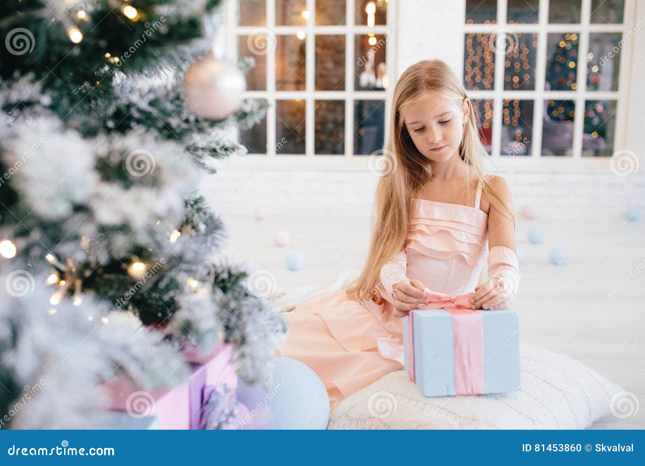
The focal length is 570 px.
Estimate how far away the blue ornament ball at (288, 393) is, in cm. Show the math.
Opposite edges: (236, 393), (327, 393)
Real size ≈ 17.0 cm
Size in pixels = 327 - 236 = 91 px
Distance = focal length * real size / size in pixels = 570 * 17.0 / 91 = 106.5 cm
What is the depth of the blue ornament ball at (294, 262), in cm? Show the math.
Opposite edges: (293, 251), (293, 271)
Real size ≈ 9.1 cm
Size in pixels = 271 - 251 = 20 px
Distance = focal length * real size / size in pixels = 570 * 9.1 / 20 = 259.4 cm
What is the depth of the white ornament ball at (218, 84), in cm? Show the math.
Opposite edges: (212, 55), (212, 120)
Real size ≈ 9.5 cm
Size in pixels = 120 - 55 = 65 px
Distance = focal length * real size / size in pixels = 570 * 9.5 / 65 = 83.3 cm
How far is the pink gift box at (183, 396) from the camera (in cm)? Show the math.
Opposite edges: (110, 409), (236, 368)
Real size ≈ 21.6 cm
Size in pixels = sqrt((236 - 110)^2 + (409 - 368)^2) = 133 px
Distance = focal length * real size / size in pixels = 570 * 21.6 / 133 = 92.6 cm
